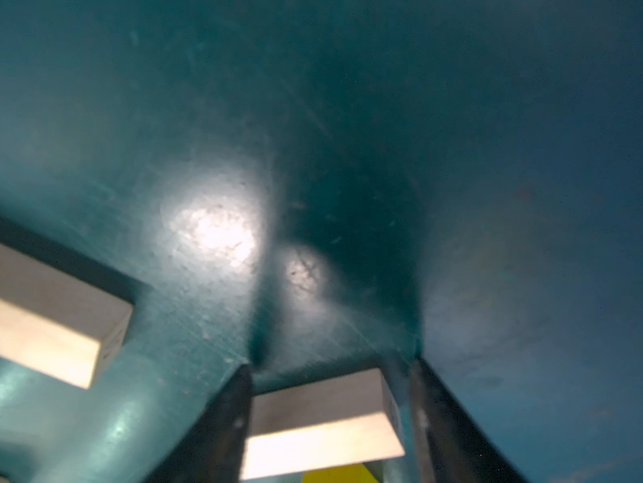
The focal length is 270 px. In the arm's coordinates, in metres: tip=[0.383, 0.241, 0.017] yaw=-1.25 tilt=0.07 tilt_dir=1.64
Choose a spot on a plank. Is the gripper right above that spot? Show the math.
Plank: pixel (15, 307)
Where the gripper would land: (323, 370)
Offset right in the image ≈ -0.081 m
Offset up in the image ≈ 0.036 m
Image right, in the arm's axes = (cos(yaw), sin(yaw)) = (cos(-1.25), sin(-1.25)) = (0.315, -0.949)
Image up, in the arm's axes = (-sin(yaw), cos(yaw)) = (0.949, 0.315)
Move = offset right × image right + offset up × image up = -0.081 × (0.315, -0.949) + 0.036 × (0.949, 0.315) = (0.009, 0.088) m
Goal = tip + move = (0.383, 0.241) + (0.009, 0.088) = (0.392, 0.329) m
Distance to move = √(0.009² + 0.088²) = 0.088 m
Lined up (within 0.02 m)? 0.088 ≥ 0.02, so no
